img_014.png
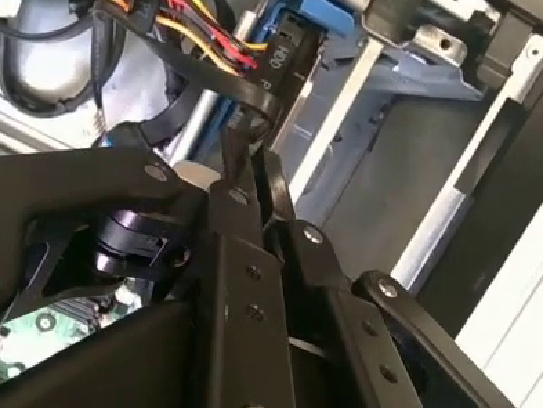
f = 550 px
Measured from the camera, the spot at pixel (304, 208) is 34.0 cm away.
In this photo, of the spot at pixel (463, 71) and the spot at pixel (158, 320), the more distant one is the spot at pixel (463, 71).
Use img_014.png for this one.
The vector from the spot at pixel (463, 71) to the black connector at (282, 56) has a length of 5.8 cm.
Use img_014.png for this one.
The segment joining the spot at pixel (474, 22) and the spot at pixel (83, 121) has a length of 22.5 cm.
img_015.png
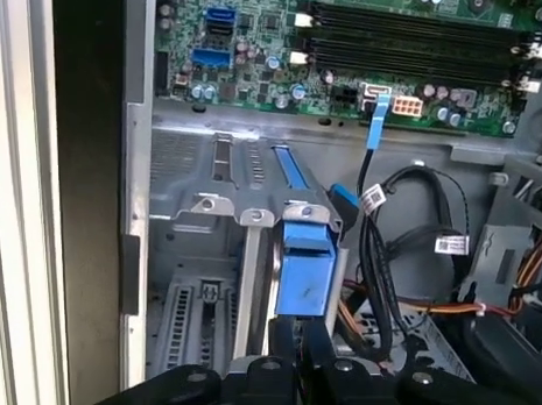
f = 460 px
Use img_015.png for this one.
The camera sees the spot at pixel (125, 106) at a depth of 14.0 cm.
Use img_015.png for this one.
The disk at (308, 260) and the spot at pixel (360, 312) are 19.9 cm apart.
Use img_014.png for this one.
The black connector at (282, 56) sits 16.4 cm from the camera.
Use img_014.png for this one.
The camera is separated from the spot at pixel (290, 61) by 16.9 cm.
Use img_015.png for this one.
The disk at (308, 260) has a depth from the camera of 17.8 cm.
